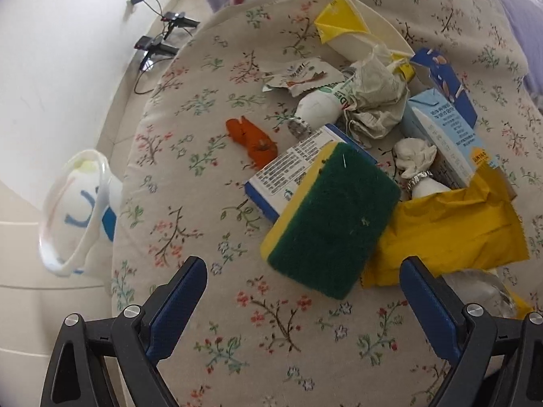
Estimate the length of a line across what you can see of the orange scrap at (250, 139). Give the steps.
True span ≈ 2.4 cm
Endpoints: (242, 146), (262, 130)
Span in the image = sqrt((262 - 242)^2 + (146 - 130)^2) = 26 px
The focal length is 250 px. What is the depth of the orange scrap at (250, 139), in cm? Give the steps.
Depth = focal length * true span / span in the image = 250 * 2.4 / 26 = 23.1 cm
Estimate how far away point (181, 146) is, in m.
0.239
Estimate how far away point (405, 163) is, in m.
0.209
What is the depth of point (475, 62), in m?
0.262
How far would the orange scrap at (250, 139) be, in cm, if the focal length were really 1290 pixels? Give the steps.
Depth = focal length * true span / span in the image = 1290 * 2.4 / 26 = 119.1 cm
